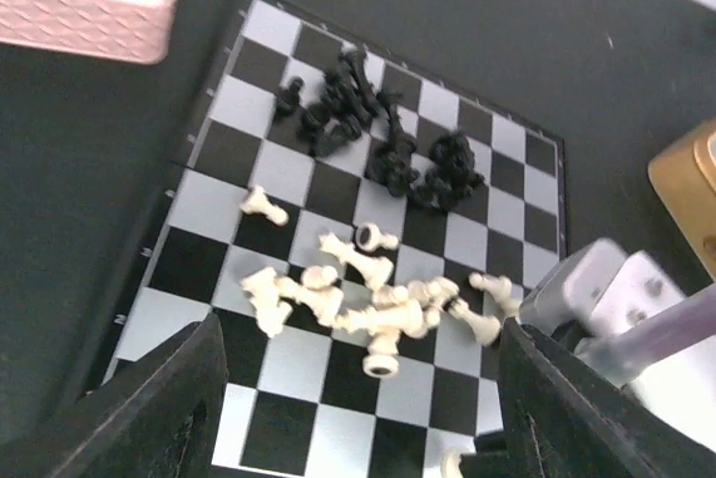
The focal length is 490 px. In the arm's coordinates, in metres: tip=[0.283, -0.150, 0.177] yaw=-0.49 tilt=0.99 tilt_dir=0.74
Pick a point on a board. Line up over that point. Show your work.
Board: pixel (304, 414)
Where the gripper would land: (200, 391)
Offset right in the picture ≈ 0.047 m
Offset up in the picture ≈ -0.009 m
Picture right, in the arm's axes = (cos(yaw), sin(yaw)) = (cos(-0.49), sin(-0.49)) = (0.882, -0.471)
Picture up, in the arm's axes = (-sin(yaw), cos(yaw)) = (0.471, 0.882)
Move = offset right × picture right + offset up × picture up = 0.047 × (0.882, -0.471) + (-0.009) × (0.471, 0.882) = (0.037, -0.030) m
New position = tip + move = (0.283, -0.150) + (0.037, -0.030) = (0.320, -0.180) m
Length of the move = √(0.037² + (-0.030)²) = 0.048 m
Lined up before moving (within 0.02 m)? 0.048 ≥ 0.02, so no
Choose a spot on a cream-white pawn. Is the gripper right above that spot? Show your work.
Cream-white pawn: pixel (256, 202)
Where the gripper would land: (200, 391)
Offset right in the picture ≈ 0.010 m
Offset up in the picture ≈ 0.088 m
Picture right, in the arm's axes = (cos(yaw), sin(yaw)) = (cos(-0.49), sin(-0.49)) = (0.882, -0.471)
Picture up, in the arm's axes = (-sin(yaw), cos(yaw)) = (0.471, 0.882)
Move = offset right × picture right + offset up × picture up = 0.010 × (0.882, -0.471) + 0.088 × (0.471, 0.882) = (0.050, 0.073) m
New position = tip + move = (0.283, -0.150) + (0.050, 0.073) = (0.333, -0.077) m
Length of the move = √(0.050² + 0.073²) = 0.088 m
Lined up (within 0.02 m)? 0.088 ≥ 0.02, so no
